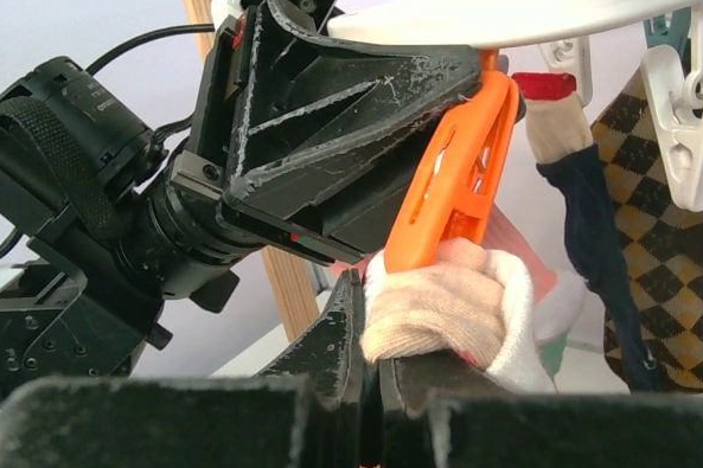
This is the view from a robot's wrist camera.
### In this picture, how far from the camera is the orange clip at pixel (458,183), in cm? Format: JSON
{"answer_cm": 12.2}

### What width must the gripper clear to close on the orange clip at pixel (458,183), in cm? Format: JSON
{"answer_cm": 2.1}

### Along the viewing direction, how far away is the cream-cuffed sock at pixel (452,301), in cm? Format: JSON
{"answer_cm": 10.2}

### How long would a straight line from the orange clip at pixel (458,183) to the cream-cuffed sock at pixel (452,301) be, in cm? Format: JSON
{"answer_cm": 3.3}

